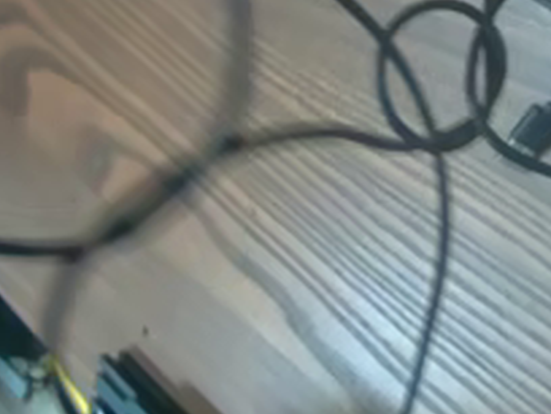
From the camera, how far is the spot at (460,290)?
0.385 m
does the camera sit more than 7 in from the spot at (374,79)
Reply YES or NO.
YES
